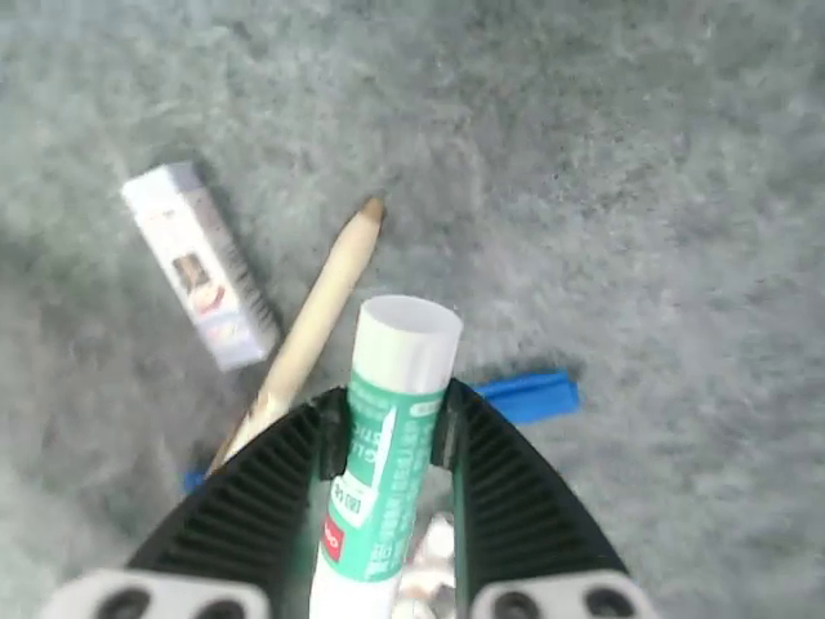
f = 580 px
Prompt: Which one is closer up, the wooden pencil or the green-and-white glue stick?
a: the wooden pencil
b: the green-and-white glue stick
Response: b

Prompt: How much is the distance from the wooden pencil at (316, 324) to the small white eraser box at (200, 265)?
a: 0.038 m
b: 0.075 m
Response: a

Prompt: Edge to edge, how wide is the small white eraser box?
a: 0.010 m
b: 0.021 m
c: 0.005 m
Response: b

Prompt: What's the biggest dimension of the small white eraser box?
a: 0.125 m
b: 0.015 m
c: 0.061 m
d: 0.030 m
Response: c

Prompt: I want to know how far the small white eraser box is from the camera.
a: 0.099 m
b: 0.170 m
c: 0.289 m
Response: b

